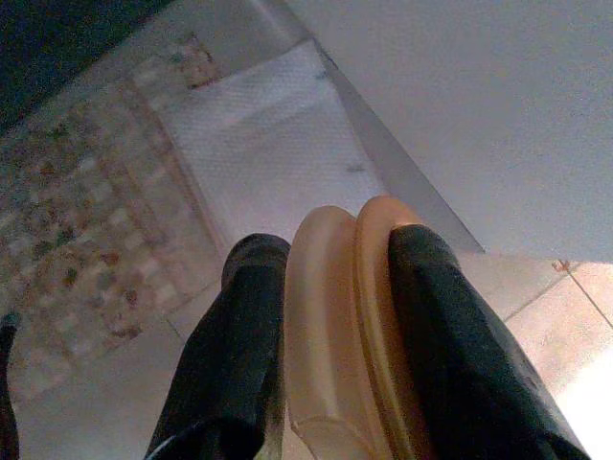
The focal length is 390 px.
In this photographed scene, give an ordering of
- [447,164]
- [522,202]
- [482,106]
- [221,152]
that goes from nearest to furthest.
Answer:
1. [482,106]
2. [522,202]
3. [447,164]
4. [221,152]

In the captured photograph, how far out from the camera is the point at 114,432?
2.132 ft

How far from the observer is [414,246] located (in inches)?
3.01

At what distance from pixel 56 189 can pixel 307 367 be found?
0.75 meters

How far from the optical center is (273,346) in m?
0.06

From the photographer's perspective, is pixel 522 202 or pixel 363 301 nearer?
pixel 363 301

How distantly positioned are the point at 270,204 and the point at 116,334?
13.60 inches

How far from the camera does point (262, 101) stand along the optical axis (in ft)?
2.14

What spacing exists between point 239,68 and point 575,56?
20.83 inches

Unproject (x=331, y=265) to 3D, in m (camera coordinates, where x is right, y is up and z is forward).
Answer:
(0.004, -0.007, 0.076)

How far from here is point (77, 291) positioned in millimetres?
655

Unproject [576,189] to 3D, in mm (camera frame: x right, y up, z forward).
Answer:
(231, 35, 338)

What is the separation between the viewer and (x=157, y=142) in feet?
2.15

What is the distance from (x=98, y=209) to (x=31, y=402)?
349 mm

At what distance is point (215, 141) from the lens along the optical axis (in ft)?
2.14

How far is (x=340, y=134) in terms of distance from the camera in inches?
25.68

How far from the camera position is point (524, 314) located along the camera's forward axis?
2.105 feet

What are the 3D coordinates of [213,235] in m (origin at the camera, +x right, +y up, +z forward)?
(-0.168, -0.011, 0.650)

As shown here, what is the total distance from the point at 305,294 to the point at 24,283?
2.535ft

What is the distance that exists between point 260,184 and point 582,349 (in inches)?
23.73

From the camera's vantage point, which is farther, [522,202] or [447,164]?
[447,164]

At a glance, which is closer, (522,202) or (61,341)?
(522,202)

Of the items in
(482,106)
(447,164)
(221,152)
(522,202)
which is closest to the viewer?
(482,106)
